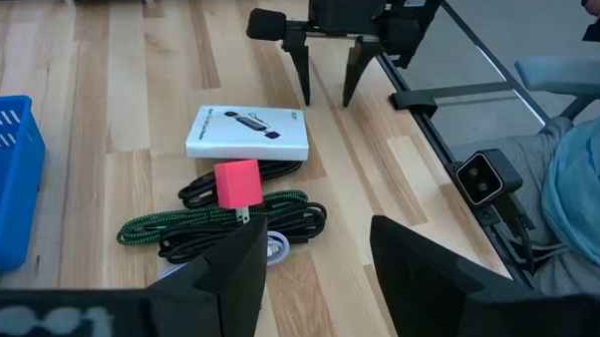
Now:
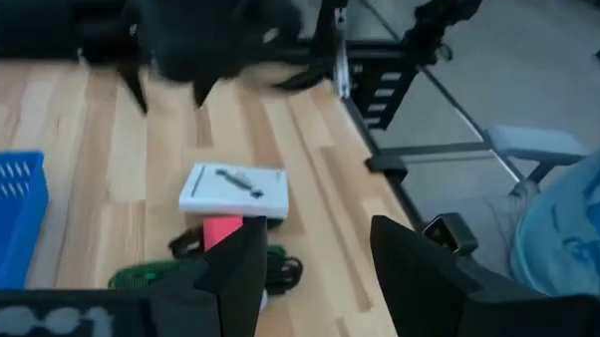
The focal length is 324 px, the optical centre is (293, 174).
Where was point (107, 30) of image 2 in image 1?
moved
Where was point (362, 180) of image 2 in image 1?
[386, 118]
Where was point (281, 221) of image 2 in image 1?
[300, 164]
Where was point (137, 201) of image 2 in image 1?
[141, 149]
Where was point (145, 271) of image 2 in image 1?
[155, 223]
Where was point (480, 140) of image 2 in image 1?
[504, 79]
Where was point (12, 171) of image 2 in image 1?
[0, 120]
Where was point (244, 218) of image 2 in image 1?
[259, 162]
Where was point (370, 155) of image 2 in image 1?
[395, 90]
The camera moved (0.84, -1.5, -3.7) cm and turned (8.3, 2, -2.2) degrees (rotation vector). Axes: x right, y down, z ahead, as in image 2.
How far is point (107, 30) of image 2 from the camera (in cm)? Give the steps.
Same point in image 1: it moved, so can't triangulate
Depth by eye ≈ 19.9 cm
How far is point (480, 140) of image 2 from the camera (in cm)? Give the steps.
Same point in image 1: (504, 79)
Lens distortion: small
With the camera's turn undone = (504, 79) rotated by (-8.3, -2, 2.2) degrees = (485, 137)
Shift in x = 485 - 480 = 5 px, too small to triangulate
Depth by eye ≈ 213.3 cm
